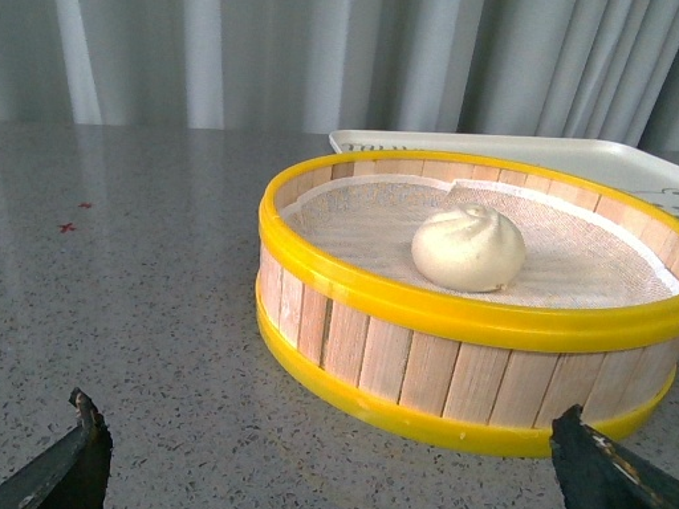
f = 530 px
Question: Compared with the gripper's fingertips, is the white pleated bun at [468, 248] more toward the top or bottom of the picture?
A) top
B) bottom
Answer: A)

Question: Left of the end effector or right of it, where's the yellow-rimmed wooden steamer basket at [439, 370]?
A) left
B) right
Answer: B)

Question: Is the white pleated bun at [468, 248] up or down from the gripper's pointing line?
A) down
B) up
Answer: A)

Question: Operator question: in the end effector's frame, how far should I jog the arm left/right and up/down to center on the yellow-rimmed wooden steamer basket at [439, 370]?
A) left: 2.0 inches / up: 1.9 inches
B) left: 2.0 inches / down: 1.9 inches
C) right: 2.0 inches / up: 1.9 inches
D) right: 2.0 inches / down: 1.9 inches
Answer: D)

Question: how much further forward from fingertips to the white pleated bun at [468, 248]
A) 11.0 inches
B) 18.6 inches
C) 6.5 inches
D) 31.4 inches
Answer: C)

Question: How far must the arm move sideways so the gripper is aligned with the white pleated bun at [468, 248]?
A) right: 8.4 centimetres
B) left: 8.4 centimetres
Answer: A)

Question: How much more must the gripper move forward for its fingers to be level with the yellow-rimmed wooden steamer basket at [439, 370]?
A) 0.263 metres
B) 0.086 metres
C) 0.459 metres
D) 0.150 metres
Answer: B)

